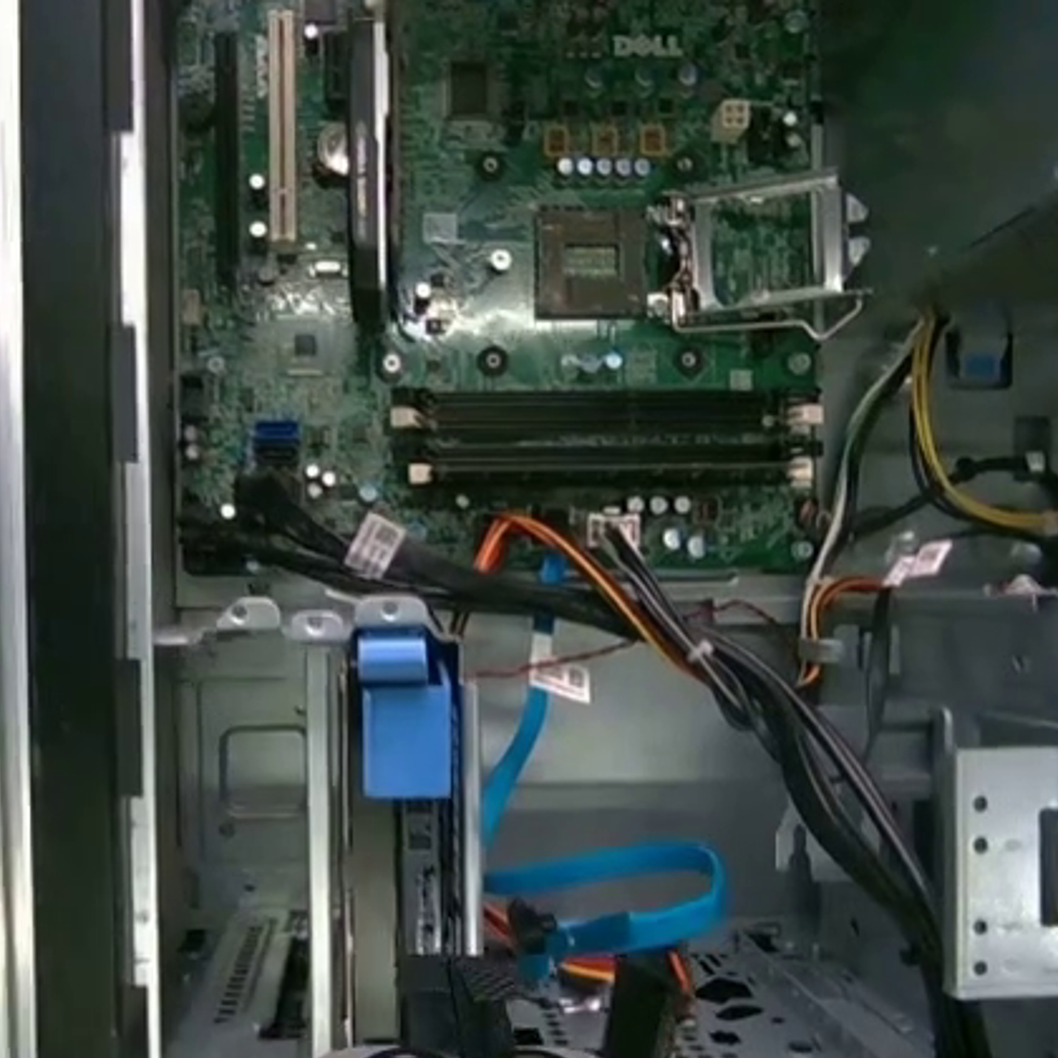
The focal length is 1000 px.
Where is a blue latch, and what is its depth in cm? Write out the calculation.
Location: (406, 693)
Endpoints: (403, 629), (412, 798)
Apparent span = √((412 - 403)² + (798 - 629)²) = 169 px
Physical span ≈ 4.0 cm
Depth = focal length × physical span / apparent span = 1000 × 4.0 / 169 = 23.7 cm
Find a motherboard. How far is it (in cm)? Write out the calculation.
Location: (439, 288)
Endpoints: (180, 285), (802, 285)
Apparent span = 802 - 180 = 622 px
Physical span ≈ 23.7 cm
Depth = focal length × physical span / apparent span = 1000 × 23.7 / 622 = 38.1 cm
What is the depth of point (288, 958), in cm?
33.8
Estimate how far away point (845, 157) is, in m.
0.371
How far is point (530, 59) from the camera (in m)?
0.380
